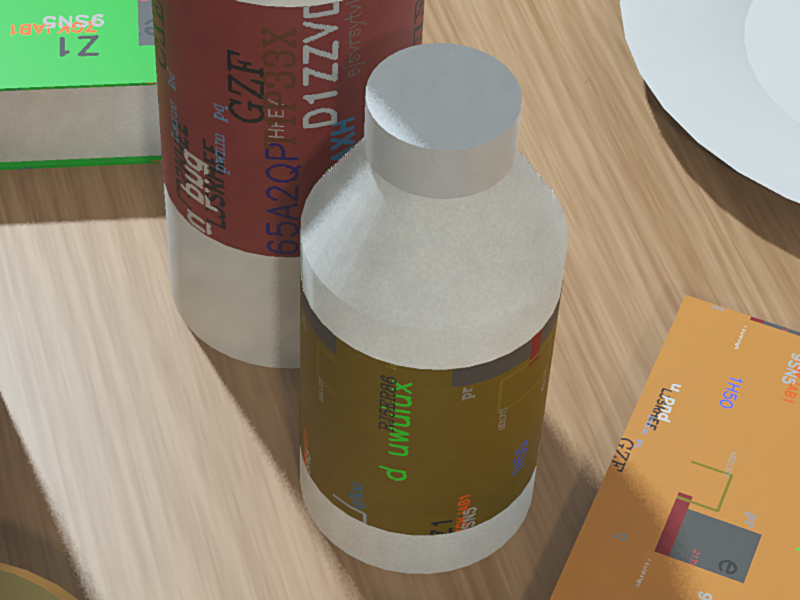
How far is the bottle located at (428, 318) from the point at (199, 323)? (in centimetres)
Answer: 11.7 centimetres
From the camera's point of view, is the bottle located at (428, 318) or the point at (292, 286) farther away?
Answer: the point at (292, 286)
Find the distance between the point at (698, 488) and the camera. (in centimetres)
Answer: 47.8 centimetres
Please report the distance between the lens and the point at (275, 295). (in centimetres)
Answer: 49.6 centimetres
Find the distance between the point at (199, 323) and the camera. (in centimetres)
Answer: 51.7 centimetres
